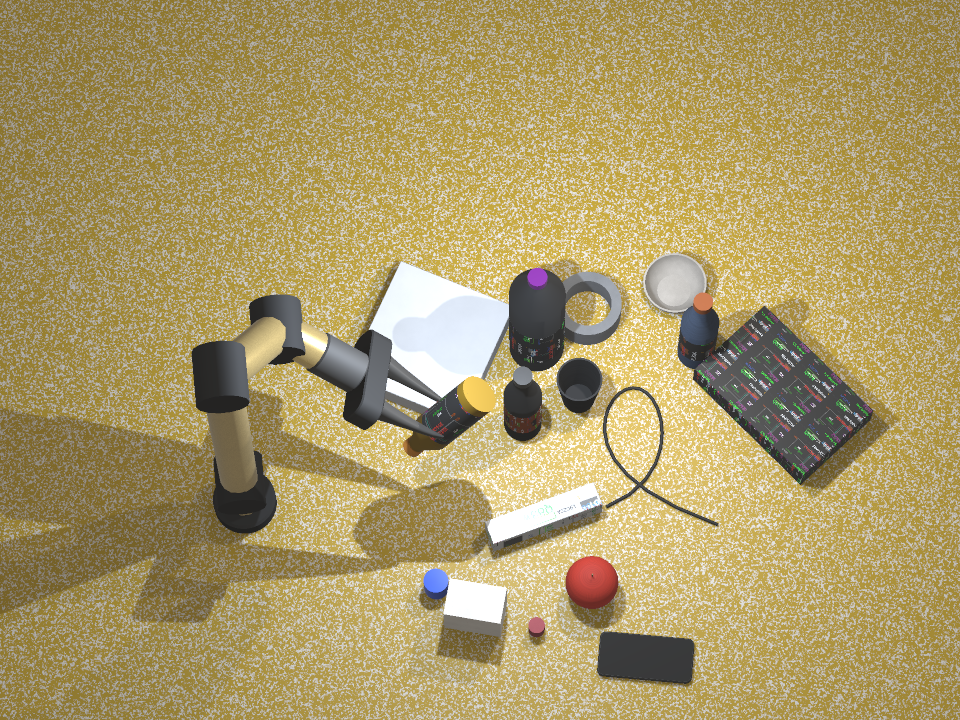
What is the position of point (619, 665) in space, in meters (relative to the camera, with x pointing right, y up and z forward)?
(0.216, -0.473, 5.135)

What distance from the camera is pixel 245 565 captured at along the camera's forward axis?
5.20m

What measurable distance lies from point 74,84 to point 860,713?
5.407 ft

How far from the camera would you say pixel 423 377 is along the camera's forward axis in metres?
5.26

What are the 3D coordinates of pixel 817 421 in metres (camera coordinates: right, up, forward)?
(0.531, -0.097, 5.218)

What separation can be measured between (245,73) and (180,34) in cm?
13.1

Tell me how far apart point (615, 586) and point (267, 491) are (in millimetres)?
568

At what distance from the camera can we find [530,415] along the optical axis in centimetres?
515.3

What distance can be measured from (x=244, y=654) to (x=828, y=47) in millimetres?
1396

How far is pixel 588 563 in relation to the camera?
5.12m

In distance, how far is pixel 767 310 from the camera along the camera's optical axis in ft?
17.32

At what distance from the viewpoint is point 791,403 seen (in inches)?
205.84

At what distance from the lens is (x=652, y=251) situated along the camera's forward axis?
17.619 feet

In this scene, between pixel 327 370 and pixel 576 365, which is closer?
pixel 327 370

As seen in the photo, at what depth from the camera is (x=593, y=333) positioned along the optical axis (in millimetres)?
5274

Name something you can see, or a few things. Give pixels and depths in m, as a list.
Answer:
- cup [579, 384]: 5.292 m
- bottle [522, 406]: 5.122 m

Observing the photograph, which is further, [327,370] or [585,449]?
[585,449]
